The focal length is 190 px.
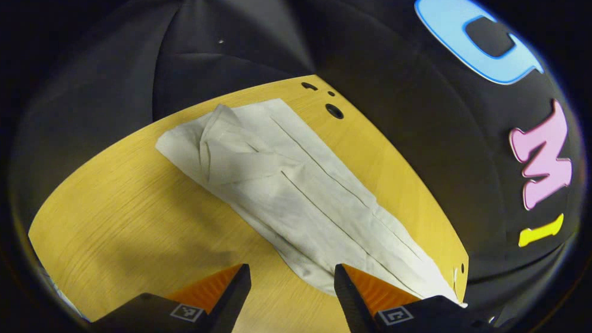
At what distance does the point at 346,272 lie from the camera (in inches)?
4.43

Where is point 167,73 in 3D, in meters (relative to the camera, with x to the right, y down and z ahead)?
(-0.344, -0.296, 0.373)

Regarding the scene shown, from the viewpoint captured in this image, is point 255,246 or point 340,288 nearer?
point 340,288

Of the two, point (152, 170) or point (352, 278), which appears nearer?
point (352, 278)

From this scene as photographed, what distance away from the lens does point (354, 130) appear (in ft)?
1.497

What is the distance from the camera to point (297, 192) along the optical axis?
0.816 ft

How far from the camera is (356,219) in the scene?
0.916 ft

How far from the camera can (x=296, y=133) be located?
319 mm

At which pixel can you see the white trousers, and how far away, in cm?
(298, 196), 24.4 cm

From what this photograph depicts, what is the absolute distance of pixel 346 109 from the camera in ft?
1.646

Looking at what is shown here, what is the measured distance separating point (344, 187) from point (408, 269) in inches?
9.34

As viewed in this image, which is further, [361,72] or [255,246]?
[361,72]

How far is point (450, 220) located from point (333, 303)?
0.673 m

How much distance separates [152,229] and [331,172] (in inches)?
10.49

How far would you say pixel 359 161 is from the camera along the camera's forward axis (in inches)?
15.06

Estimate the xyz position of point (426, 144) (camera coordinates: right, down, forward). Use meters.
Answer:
(0.398, -0.085, 0.487)

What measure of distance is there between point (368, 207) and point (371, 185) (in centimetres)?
6.7

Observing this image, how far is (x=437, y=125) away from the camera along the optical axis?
0.422 m
